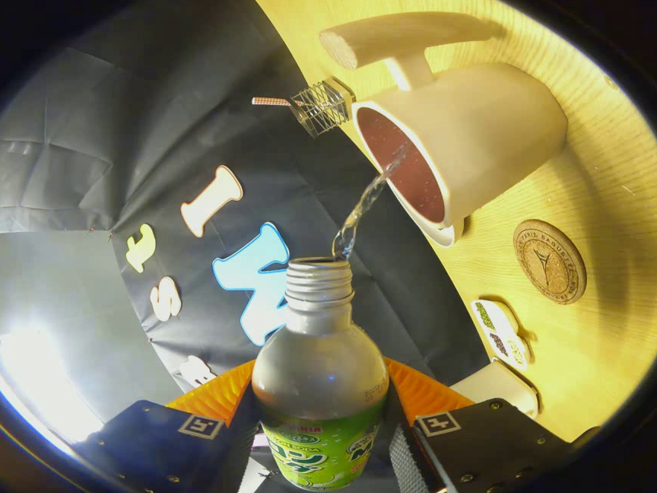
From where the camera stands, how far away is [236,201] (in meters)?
0.769

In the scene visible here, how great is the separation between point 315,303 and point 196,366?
104.8 centimetres

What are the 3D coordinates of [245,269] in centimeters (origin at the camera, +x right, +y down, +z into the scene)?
(-26.0, 8.1, 74.5)

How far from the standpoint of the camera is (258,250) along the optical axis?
73.3 centimetres

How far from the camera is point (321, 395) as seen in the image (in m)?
0.082

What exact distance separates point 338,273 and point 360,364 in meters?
0.045

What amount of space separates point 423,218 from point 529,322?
0.838ft

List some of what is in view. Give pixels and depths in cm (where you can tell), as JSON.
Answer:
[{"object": "white box", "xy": [500, 387], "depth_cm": 28.9}, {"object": "cream cup", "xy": [474, 140], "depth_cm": 6.9}, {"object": "small wire holder", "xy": [322, 105]}, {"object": "round cork coaster", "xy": [550, 261]}, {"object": "small white container", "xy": [500, 330], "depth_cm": 28.9}, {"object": "wooden table", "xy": [618, 174]}]

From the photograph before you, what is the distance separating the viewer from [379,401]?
3.60 inches

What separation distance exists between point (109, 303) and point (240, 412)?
1626mm

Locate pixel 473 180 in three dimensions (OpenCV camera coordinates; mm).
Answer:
(51, -27, 74)

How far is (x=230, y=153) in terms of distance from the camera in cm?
79.0

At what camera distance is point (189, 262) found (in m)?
0.824

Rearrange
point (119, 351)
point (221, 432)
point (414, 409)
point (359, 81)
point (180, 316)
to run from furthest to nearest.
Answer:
point (119, 351) > point (180, 316) > point (359, 81) > point (414, 409) > point (221, 432)

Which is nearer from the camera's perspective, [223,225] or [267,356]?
[267,356]

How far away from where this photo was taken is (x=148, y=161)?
2.500ft

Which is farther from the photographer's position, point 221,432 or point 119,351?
point 119,351

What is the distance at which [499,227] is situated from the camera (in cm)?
20.3
